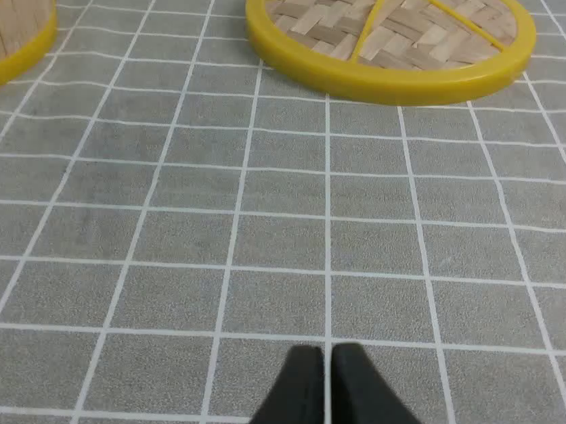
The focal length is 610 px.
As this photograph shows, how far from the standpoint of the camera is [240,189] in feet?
0.962

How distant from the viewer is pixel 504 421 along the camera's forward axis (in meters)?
0.207

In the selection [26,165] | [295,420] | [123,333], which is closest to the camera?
[295,420]

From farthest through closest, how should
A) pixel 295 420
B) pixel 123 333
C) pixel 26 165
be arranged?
pixel 26 165 → pixel 123 333 → pixel 295 420

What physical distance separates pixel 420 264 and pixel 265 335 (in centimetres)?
7.5

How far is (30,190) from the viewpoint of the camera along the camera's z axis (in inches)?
11.41

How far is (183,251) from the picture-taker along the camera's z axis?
263 mm

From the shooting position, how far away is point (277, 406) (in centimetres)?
8.7

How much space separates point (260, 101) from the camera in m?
0.350

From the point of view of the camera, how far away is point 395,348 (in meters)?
0.228

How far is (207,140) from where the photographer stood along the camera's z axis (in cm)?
32.2

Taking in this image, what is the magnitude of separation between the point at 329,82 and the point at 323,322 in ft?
0.542

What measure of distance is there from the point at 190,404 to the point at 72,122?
0.186 metres

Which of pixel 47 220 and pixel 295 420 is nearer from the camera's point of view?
pixel 295 420

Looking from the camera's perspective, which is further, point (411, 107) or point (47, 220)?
point (411, 107)

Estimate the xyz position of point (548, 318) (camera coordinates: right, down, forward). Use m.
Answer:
(0.104, 0.042, 0.240)

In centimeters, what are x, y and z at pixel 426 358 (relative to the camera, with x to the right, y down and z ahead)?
(5.3, 5.4, 22.5)

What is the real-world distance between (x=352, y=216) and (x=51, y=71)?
210 millimetres

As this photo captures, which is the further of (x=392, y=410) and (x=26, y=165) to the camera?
(x=26, y=165)

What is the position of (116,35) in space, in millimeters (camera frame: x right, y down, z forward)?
(-109, -116, 406)

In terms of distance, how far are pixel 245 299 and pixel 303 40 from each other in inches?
7.46

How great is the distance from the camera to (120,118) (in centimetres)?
33.5
